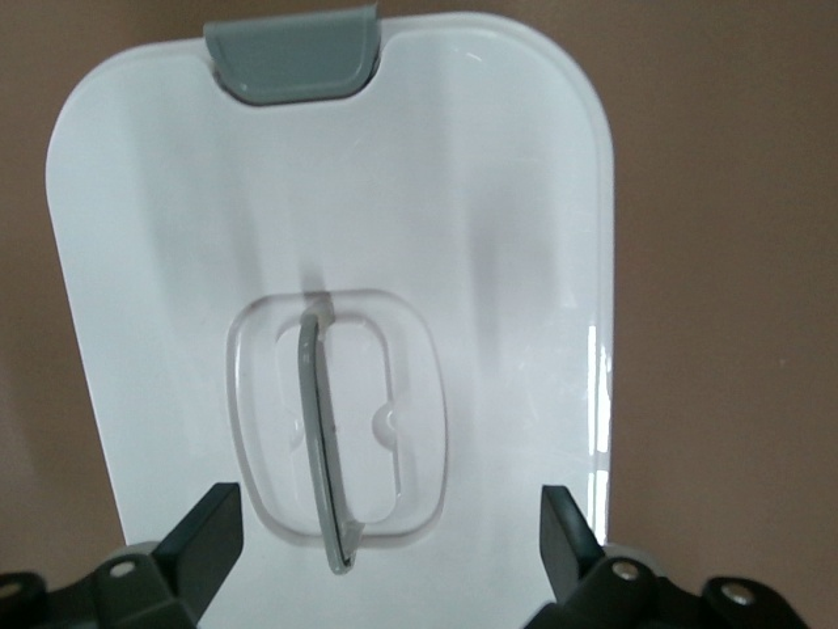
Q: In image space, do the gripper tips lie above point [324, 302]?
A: no
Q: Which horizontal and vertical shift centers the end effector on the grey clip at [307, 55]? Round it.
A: 3 cm to the left and 16 cm up
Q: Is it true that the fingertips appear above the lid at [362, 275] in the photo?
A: no
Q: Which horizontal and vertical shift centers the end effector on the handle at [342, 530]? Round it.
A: 3 cm to the left and 4 cm down
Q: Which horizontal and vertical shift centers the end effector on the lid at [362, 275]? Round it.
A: 1 cm to the left and 8 cm up
